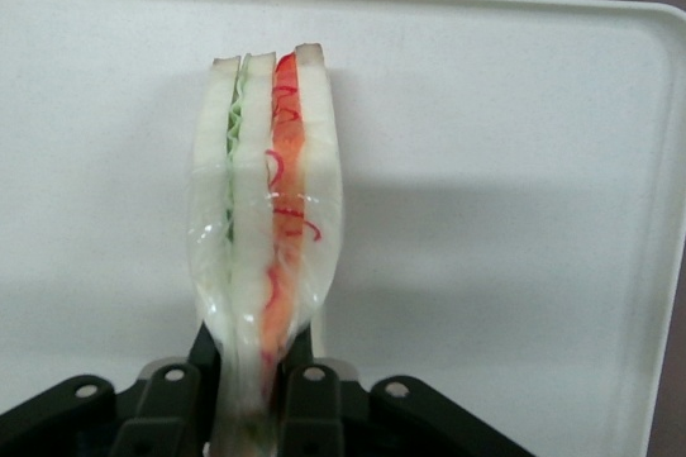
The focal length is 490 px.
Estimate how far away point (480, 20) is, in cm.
23.6
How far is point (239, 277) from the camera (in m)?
0.13
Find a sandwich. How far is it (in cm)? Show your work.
Position in the image: (266, 212)
Opposite edges: (189, 260), (337, 260)
Span in pixels = 337 - 189 = 148 px
Real span ≈ 4.2 cm
Depth = focal length · real span / span in pixels = 490 · 4.2 / 148 = 13.9 cm
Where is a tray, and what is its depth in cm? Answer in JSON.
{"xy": [522, 186], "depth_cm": 24.8}
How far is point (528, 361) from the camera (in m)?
0.26
